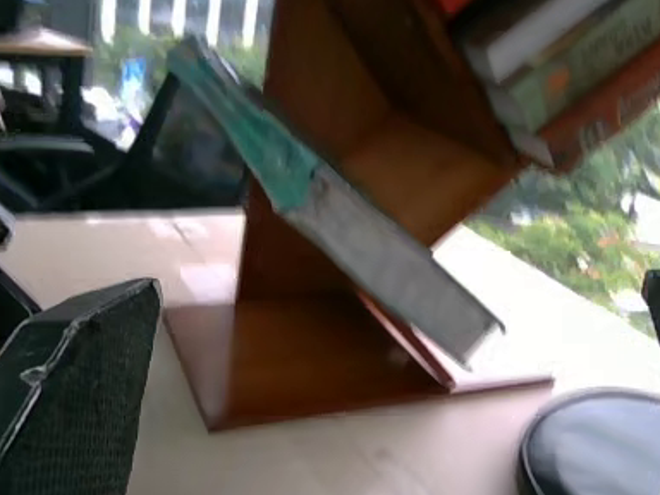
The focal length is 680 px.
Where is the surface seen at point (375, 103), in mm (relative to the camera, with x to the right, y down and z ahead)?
(36, -111, 523)

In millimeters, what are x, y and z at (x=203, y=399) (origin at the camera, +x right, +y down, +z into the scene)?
(-77, 93, 419)

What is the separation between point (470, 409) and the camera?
0.452 m

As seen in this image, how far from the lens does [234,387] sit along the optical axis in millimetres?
435

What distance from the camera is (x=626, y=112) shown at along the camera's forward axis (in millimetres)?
329

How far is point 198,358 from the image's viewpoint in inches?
17.91

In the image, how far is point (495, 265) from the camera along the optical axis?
0.690 metres

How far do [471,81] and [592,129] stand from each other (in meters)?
0.070

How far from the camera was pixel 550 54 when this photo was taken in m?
0.323

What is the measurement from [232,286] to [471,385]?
7.96 inches

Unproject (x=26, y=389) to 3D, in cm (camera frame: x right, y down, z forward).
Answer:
(-3.0, 1.4, 6.7)

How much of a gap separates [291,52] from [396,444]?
281mm

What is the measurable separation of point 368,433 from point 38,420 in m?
0.363

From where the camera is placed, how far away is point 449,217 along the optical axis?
432 millimetres

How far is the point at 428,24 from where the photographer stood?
0.358 meters

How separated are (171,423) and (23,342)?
0.343 meters

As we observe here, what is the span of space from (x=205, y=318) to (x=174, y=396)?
84mm

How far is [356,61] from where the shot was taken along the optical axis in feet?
1.654
